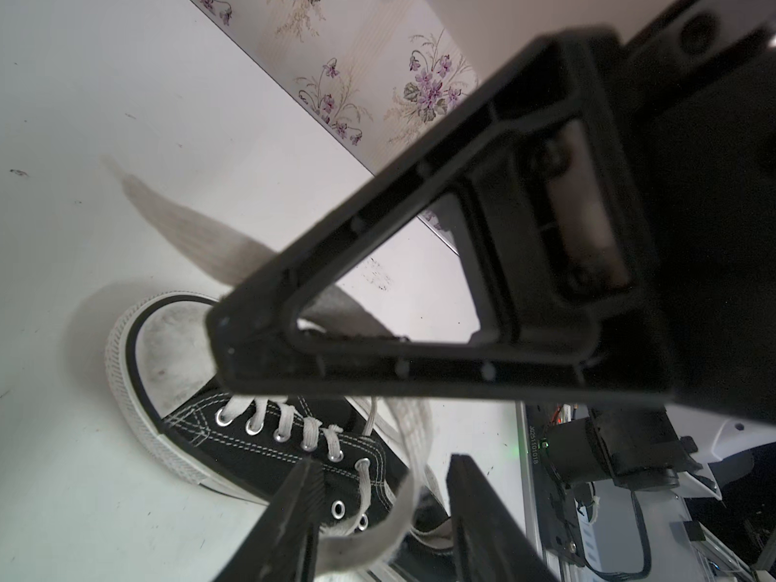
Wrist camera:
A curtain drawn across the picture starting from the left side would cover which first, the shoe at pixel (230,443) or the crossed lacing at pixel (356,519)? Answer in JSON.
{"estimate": "the shoe"}

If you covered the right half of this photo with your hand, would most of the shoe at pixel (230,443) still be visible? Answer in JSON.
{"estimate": "yes"}

